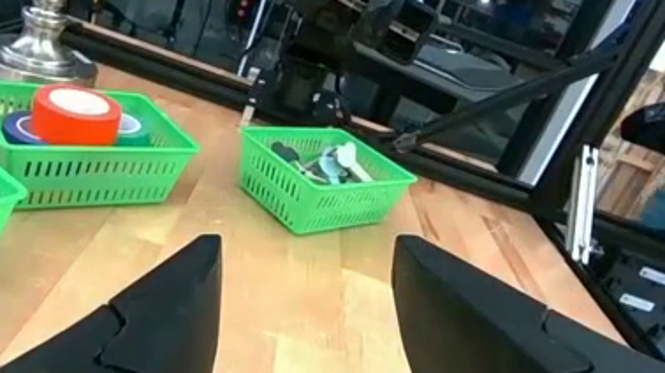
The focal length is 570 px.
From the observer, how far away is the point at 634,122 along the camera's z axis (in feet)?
3.326

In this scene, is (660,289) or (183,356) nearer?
(183,356)

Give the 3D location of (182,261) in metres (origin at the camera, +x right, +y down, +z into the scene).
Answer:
(-0.024, 0.012, 0.089)

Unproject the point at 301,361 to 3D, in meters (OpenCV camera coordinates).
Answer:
(-0.021, 0.111, 0.366)

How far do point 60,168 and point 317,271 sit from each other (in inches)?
8.45

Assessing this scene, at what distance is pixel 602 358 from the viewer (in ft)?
0.219

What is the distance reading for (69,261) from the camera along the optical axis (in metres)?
0.354

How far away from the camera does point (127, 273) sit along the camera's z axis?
14.58 inches

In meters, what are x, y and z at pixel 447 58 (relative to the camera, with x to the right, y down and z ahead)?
(0.262, -0.298, 1.363)

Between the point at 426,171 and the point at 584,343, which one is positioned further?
the point at 426,171

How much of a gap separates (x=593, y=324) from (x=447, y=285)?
562 millimetres

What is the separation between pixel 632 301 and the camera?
85.5cm

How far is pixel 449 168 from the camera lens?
80.7 centimetres

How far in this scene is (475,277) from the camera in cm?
9.0

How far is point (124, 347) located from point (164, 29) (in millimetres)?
3485

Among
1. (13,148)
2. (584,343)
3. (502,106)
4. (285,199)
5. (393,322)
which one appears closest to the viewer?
(584,343)

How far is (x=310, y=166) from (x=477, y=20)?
3.274 meters

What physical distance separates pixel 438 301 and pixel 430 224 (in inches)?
22.57

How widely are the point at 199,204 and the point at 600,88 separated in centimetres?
53.5

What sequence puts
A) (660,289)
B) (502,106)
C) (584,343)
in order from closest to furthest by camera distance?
(584,343)
(502,106)
(660,289)

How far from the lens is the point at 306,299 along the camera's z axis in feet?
1.408

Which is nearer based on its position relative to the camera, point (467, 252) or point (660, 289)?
point (467, 252)

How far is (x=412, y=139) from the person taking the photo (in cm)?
78.7
